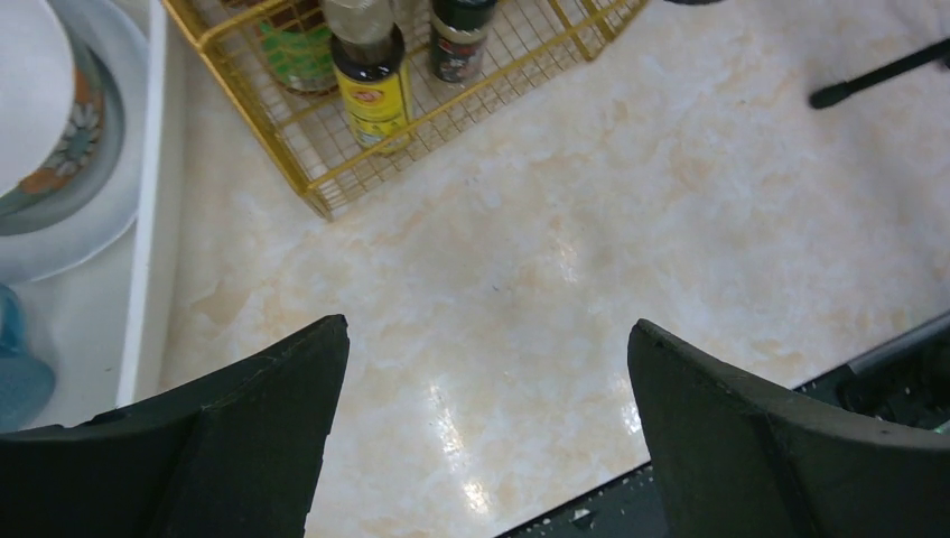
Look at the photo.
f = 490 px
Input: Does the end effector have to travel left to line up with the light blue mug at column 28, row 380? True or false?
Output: true
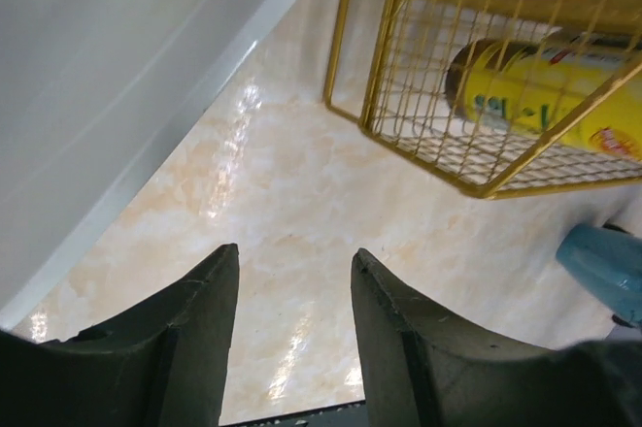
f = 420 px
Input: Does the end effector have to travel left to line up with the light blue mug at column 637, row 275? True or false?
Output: false
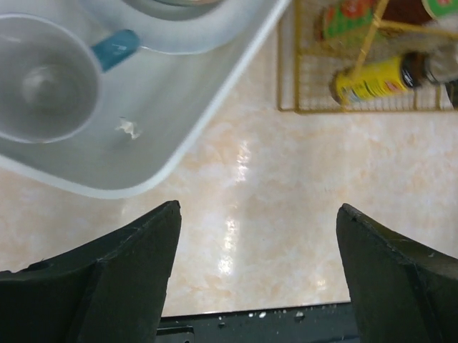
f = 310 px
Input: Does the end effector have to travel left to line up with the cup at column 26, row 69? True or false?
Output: true
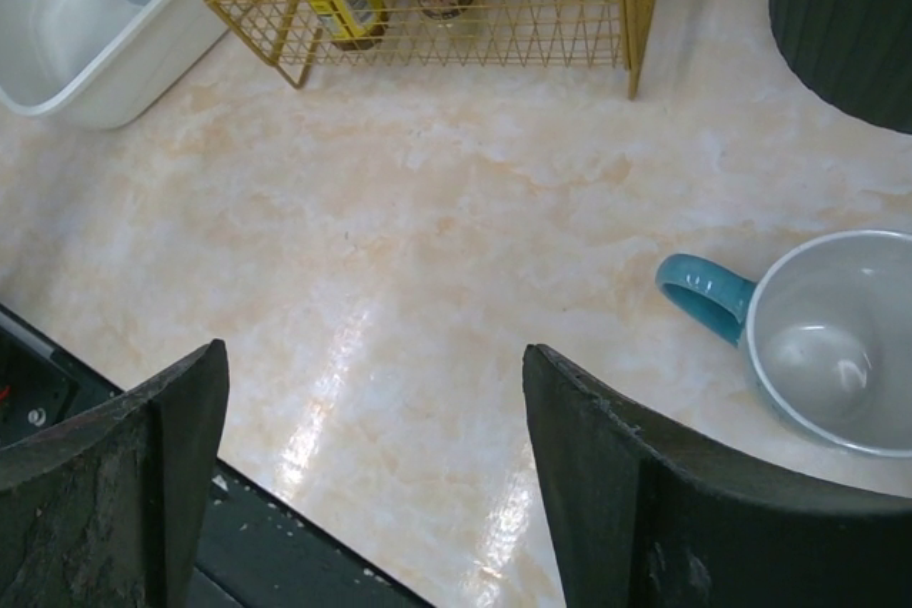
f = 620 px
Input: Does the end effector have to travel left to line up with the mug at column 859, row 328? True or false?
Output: false
